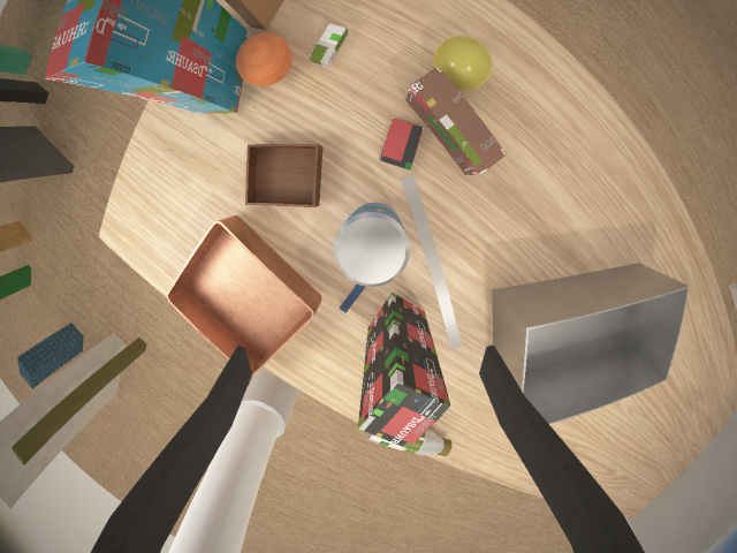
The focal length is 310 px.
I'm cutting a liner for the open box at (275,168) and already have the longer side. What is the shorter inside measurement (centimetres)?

7 cm.

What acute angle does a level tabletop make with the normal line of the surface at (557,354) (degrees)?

90°.

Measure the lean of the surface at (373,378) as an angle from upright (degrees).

0°.

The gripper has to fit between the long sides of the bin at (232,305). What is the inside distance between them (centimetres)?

14 cm.

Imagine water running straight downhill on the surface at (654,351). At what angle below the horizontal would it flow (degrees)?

90°.

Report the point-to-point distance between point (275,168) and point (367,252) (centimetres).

19 cm.

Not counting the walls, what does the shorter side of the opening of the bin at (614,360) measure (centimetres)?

15 cm.

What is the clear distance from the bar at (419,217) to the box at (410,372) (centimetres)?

2 cm.

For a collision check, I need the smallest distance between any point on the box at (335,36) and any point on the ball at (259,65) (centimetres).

2 cm.

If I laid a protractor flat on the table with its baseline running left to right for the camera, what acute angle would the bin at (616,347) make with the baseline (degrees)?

10°.

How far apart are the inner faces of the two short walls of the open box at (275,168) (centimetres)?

8 cm.

